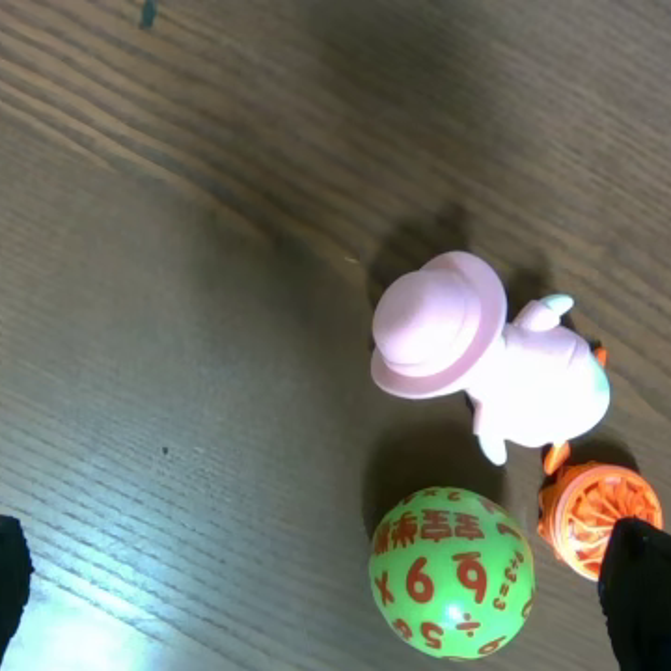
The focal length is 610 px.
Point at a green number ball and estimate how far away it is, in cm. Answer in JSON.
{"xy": [451, 573], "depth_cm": 22.0}
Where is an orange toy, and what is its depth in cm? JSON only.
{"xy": [599, 513], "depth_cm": 26.9}
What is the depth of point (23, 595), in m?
0.099
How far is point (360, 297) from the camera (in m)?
0.282
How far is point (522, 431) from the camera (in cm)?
25.7
